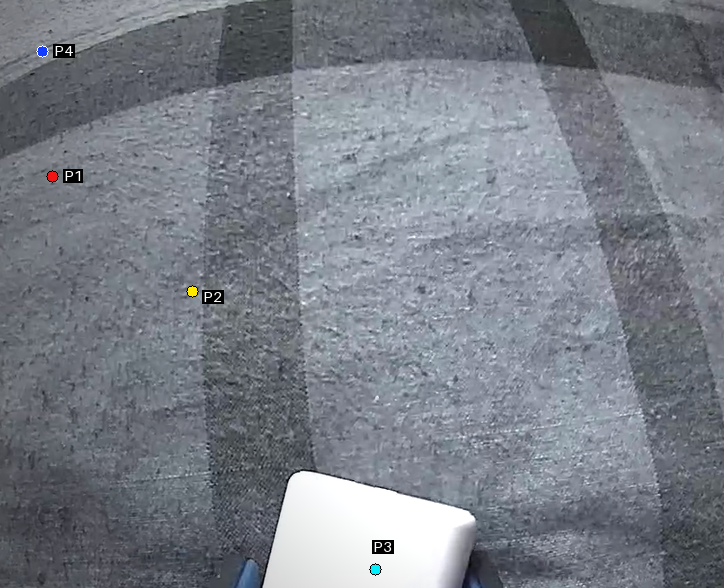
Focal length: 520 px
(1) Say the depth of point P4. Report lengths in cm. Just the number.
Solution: 20.2
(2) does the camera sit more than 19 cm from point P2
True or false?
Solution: False.
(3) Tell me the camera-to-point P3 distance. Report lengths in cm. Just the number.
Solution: 9.4
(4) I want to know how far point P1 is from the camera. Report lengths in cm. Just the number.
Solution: 16.7
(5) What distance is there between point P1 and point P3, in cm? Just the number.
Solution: 17.2
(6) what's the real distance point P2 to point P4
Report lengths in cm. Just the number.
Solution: 17.4
